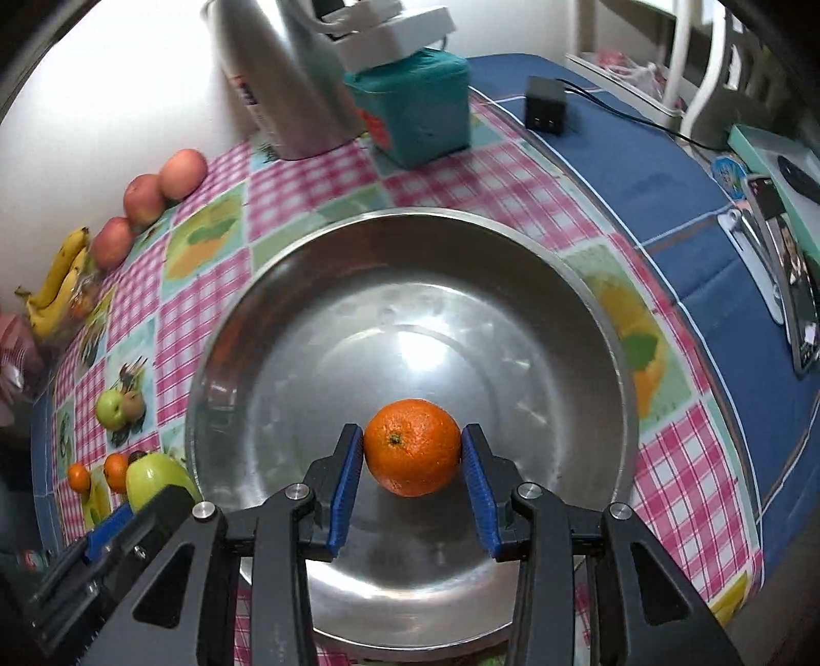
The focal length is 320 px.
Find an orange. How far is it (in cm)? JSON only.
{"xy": [412, 445], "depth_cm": 10.9}
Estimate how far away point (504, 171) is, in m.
0.208
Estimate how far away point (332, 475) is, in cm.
8.6
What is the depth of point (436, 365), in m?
0.168
